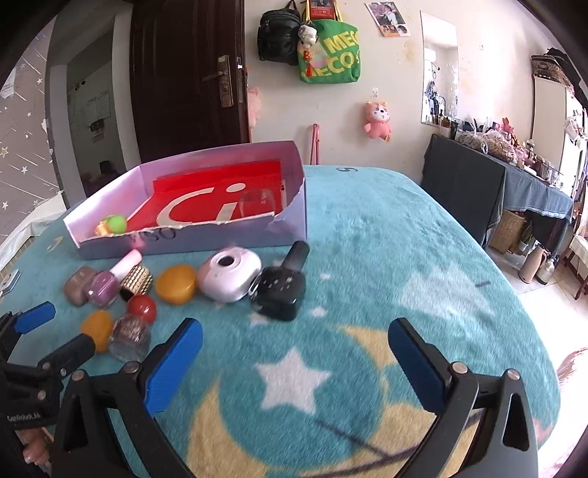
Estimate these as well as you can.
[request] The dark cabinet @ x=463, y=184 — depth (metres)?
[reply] Approx. 0.878 metres.
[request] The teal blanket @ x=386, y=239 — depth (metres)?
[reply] Approx. 0.223 metres.
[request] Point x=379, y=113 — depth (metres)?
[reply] Approx. 0.982 metres.
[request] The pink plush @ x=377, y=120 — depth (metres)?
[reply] Approx. 1.002 metres.
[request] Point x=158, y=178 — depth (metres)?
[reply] Approx. 0.358 metres.
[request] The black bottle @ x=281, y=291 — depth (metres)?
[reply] Approx. 0.146 metres.
